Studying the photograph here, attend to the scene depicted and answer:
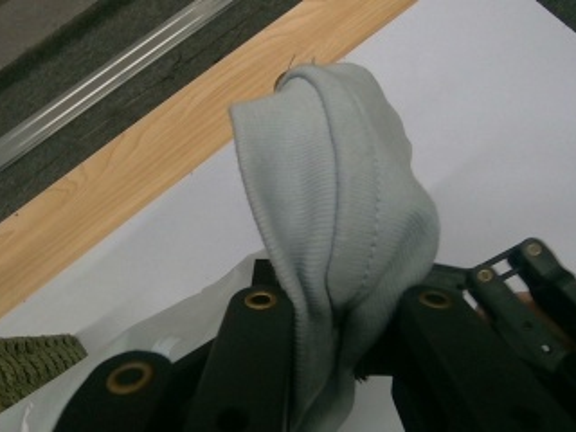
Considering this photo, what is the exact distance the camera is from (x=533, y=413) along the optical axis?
50mm

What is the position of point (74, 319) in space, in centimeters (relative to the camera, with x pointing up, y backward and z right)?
(-9.6, -35.9, -19.9)

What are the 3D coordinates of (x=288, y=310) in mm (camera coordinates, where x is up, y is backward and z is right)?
(-18, -73, 0)

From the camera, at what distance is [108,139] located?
3.585ft

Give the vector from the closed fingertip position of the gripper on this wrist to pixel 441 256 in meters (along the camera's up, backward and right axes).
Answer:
(-0.029, -0.241, 0.131)

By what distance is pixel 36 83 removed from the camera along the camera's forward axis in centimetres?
113.2

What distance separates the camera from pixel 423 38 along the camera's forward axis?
0.411m

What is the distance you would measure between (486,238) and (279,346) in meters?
0.346

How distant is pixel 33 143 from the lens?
109.4 cm

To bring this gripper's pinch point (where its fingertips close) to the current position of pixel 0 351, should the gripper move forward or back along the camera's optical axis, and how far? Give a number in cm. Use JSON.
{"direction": "forward", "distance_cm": 14.9}

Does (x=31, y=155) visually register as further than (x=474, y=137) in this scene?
Yes

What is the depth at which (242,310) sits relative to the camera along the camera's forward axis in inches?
2.86

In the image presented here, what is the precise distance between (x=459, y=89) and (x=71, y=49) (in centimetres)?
117.9

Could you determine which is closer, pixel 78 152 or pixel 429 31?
pixel 429 31

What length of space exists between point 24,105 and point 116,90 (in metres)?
0.273

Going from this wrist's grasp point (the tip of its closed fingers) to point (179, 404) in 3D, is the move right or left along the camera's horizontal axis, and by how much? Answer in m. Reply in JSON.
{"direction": "left", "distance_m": 0.026}

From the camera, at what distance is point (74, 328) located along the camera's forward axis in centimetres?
35.7

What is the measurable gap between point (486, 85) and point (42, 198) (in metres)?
0.477

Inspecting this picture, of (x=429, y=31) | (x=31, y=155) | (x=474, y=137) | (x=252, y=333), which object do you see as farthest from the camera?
(x=31, y=155)

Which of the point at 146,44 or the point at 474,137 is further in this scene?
the point at 146,44

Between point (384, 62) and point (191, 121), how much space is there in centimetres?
21.4

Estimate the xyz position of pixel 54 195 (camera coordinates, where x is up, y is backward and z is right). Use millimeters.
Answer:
(22, -412, -249)

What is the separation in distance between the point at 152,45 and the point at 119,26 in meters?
0.131

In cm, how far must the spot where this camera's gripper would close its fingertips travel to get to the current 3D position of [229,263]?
26.1

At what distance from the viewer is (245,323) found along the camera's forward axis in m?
0.069

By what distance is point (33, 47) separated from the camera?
116.0 centimetres

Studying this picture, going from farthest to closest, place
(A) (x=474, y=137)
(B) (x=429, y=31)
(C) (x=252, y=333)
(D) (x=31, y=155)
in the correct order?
(D) (x=31, y=155) → (B) (x=429, y=31) → (A) (x=474, y=137) → (C) (x=252, y=333)
